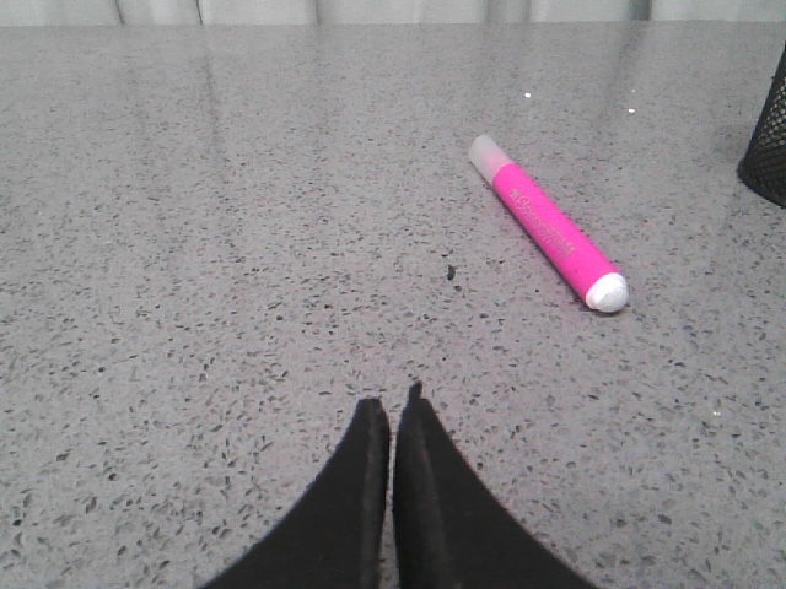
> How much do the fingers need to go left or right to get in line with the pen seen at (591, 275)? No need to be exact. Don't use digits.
Right seventy-two millimetres
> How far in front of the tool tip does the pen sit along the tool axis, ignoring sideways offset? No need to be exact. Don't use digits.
One hundred four millimetres
